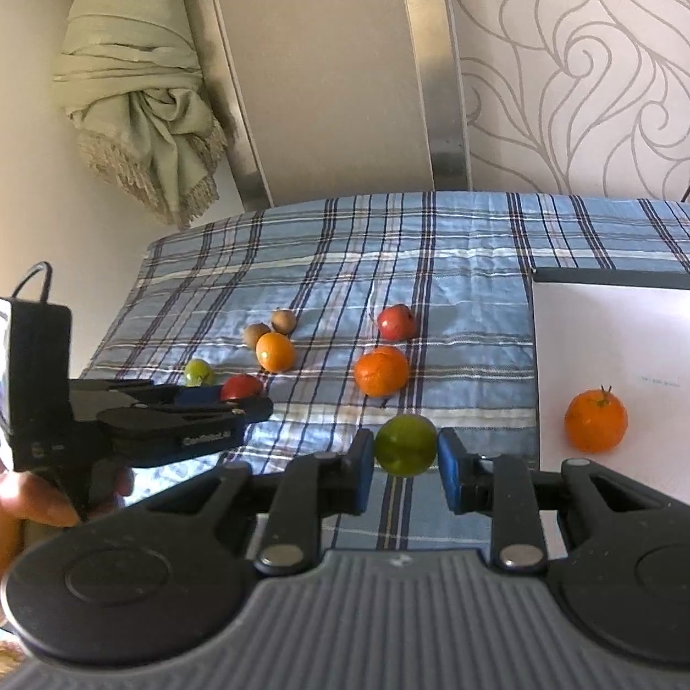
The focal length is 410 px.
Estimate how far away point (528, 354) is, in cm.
30.9
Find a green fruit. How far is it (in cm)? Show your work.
Pixel: (405, 444)
Edge pixels: (404, 477), (406, 414)
Span in the image = sqrt((406 - 404)^2 + (477 - 414)^2) = 63 px
Actual span ≈ 2.4 cm
Distance from the camera = focal length * actual span / span in the image = 410 * 2.4 / 63 = 15.6 cm
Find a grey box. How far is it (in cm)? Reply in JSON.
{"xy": [628, 330], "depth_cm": 30.1}
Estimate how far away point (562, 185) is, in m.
0.61
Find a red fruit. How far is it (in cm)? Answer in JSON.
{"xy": [241, 386], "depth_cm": 27.8}
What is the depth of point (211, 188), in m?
0.58
